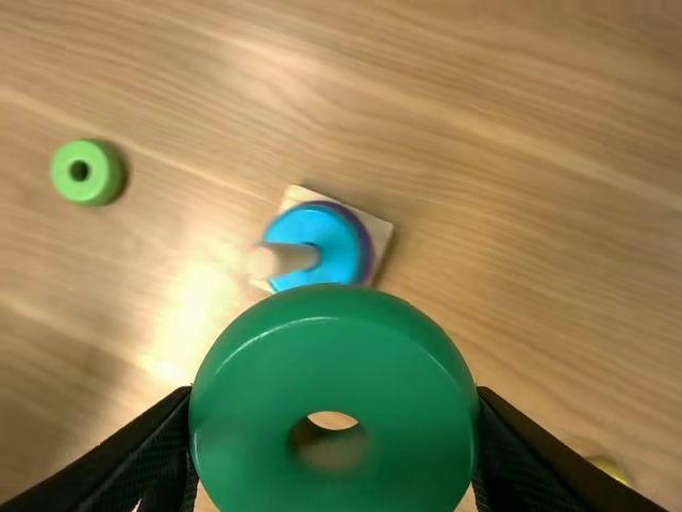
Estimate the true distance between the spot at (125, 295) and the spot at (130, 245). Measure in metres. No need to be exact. 0.04 metres
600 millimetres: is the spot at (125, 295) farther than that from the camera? no
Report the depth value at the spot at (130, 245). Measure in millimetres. 342 millimetres
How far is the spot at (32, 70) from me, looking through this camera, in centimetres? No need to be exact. 34 centimetres
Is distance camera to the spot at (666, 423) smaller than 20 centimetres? no
